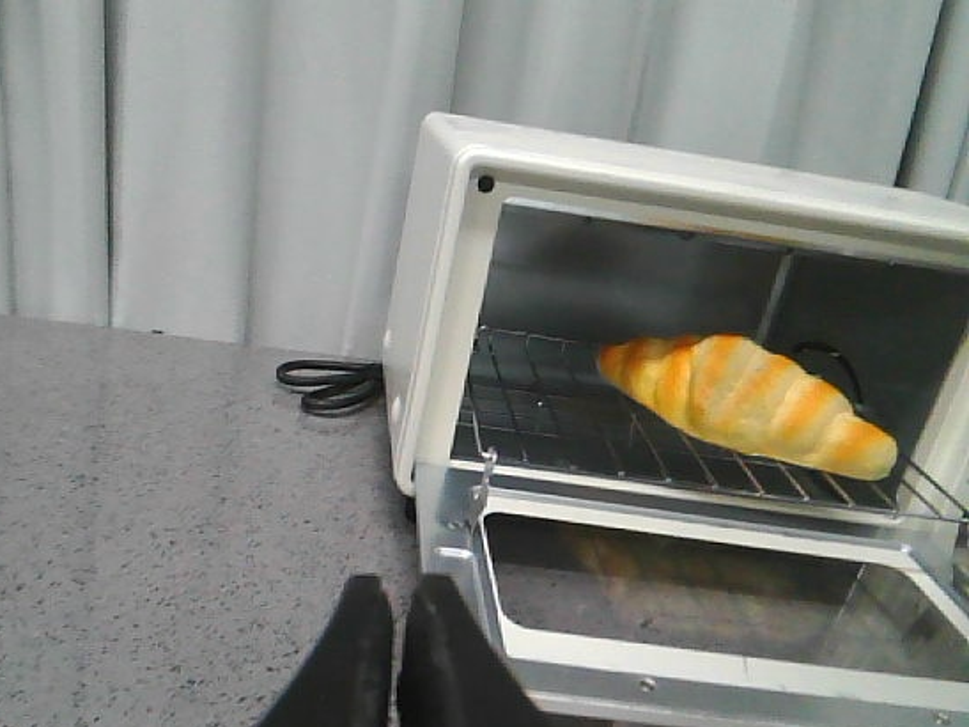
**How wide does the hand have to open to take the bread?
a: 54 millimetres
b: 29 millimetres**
a

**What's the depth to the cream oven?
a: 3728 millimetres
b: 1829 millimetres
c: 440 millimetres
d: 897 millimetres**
c

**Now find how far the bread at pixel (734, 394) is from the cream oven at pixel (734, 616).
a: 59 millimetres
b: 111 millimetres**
b

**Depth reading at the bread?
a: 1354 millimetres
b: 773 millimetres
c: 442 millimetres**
c

